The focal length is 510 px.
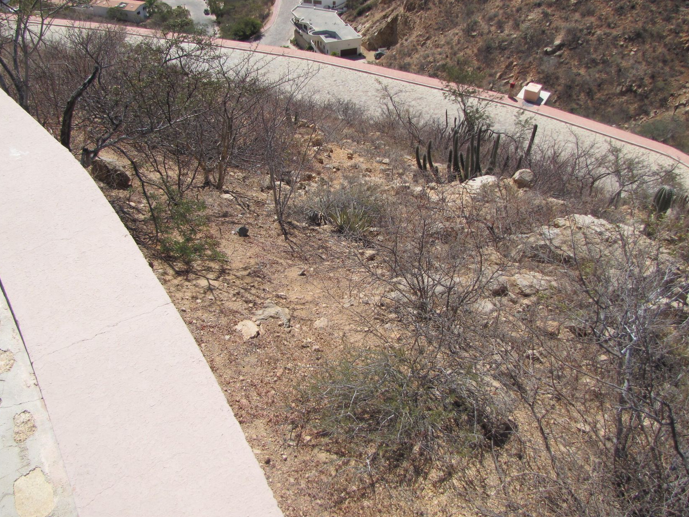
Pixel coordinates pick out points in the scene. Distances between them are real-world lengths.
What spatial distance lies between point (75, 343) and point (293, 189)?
460 centimetres

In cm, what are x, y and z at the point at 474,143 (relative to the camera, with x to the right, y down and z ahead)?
(264, -233, 1031)

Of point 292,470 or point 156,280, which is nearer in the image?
point 156,280

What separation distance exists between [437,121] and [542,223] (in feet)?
22.2

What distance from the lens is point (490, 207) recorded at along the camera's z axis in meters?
6.90

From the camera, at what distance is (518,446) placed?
2.90 metres

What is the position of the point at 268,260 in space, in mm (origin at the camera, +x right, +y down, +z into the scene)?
(-674, 18, 4493)

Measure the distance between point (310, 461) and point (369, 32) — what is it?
29999 millimetres

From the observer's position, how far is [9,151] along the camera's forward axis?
7.17ft

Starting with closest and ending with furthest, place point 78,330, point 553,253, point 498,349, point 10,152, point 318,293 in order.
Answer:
point 78,330, point 10,152, point 498,349, point 318,293, point 553,253

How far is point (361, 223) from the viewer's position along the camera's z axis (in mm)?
5596

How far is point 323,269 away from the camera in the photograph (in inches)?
180

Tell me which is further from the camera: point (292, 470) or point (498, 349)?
point (498, 349)

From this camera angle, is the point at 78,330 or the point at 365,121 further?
the point at 365,121

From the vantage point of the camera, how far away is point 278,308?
12.2ft

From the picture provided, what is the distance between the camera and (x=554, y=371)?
3.54 metres

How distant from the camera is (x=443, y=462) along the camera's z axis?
2718mm

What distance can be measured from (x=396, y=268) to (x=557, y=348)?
1.38 m

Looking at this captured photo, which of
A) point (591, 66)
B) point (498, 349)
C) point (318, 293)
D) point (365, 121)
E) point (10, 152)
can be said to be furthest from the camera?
point (591, 66)

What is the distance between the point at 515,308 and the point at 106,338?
3651 mm

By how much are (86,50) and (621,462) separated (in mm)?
5814

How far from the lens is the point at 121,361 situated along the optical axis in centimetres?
156

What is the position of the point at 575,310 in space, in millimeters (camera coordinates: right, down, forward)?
(1775, 402, 3909)
